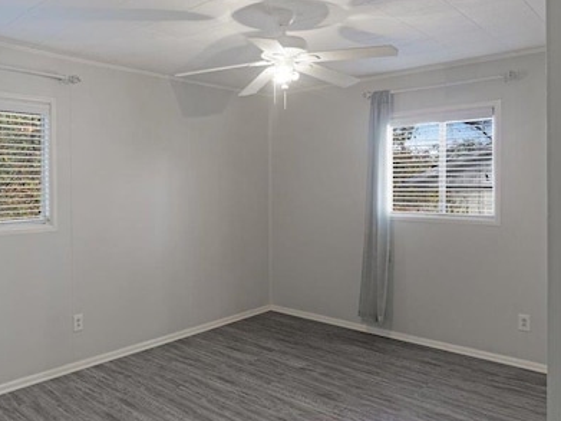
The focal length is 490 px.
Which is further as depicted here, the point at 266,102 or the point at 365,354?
the point at 266,102

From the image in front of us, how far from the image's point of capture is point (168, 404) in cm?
336

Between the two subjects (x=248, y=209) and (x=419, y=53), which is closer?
(x=419, y=53)

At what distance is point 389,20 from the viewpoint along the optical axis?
10.3 feet

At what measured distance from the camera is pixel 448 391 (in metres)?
3.79

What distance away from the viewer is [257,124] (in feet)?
18.5

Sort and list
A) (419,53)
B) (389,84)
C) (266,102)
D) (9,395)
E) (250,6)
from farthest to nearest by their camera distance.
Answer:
(266,102)
(389,84)
(419,53)
(9,395)
(250,6)

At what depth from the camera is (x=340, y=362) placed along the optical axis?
429 centimetres

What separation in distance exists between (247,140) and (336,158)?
1.03m

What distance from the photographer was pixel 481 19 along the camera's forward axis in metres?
3.25

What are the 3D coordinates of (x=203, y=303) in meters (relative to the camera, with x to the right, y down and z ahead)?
(-0.82, 0.97, 5.07)

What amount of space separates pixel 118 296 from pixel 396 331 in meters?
2.68

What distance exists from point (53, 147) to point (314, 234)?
2.93 metres

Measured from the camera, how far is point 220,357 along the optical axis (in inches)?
170

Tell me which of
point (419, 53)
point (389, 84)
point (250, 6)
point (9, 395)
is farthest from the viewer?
point (389, 84)

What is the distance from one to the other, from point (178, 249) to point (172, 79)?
166cm

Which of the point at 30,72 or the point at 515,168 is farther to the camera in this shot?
the point at 515,168

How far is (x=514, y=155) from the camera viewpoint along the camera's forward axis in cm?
427

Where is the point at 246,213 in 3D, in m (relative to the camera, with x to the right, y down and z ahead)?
(-0.41, 0.03, 5.55)

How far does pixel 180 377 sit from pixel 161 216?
4.92ft

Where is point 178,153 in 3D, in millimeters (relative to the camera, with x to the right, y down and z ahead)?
(-1014, -570, 4706)

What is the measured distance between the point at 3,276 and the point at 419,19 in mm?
3381

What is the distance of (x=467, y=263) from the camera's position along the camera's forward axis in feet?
14.9
